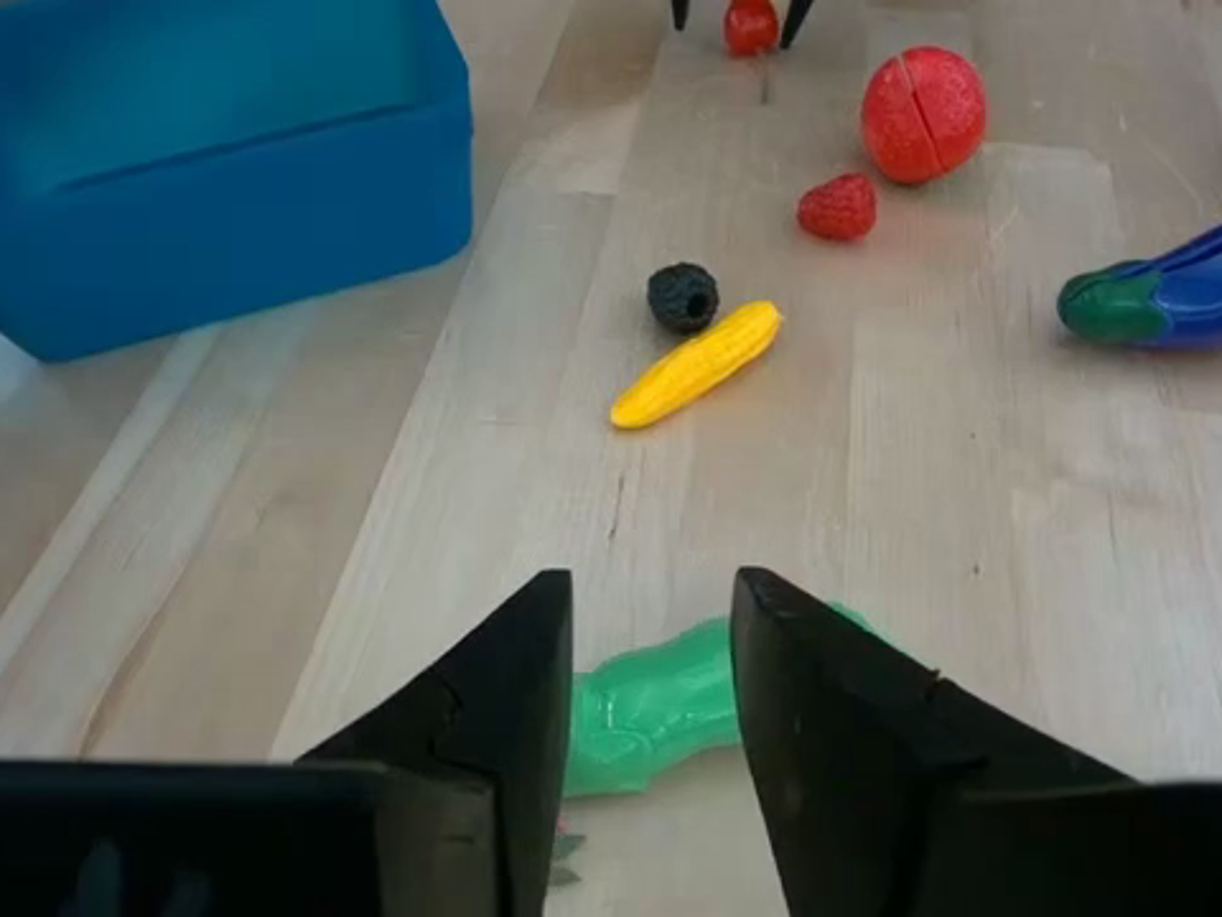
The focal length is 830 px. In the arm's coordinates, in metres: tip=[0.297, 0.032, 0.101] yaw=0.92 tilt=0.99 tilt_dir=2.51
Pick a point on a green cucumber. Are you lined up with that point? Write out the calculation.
Green cucumber: at (665, 714)
Spot straight below the gripper: (623, 818)
Gap right in the picture ~ 0.010 m
Gap up in the picture ~ 0.015 m
Picture right, in the arm's axes = (cos(yaw), sin(yaw)) = (cos(0.92), sin(0.92)) = (0.606, 0.796)
Picture up, in the arm's axes = (-sin(yaw), cos(yaw)) = (-0.796, 0.606)
Move = gap right * picture right + gap up * picture up = 0.010 * (0.606, 0.796) + 0.015 * (-0.796, 0.606) = (-0.006, 0.017) m
Target = tip + move = (0.297, 0.032) + (-0.006, 0.017) = (0.291, 0.049) m
Length of the move = sqrt((-0.006)**2 + 0.017**2) = 0.018 m
Lined up (within 0.02 m)? 0.018 < 0.02, so yes
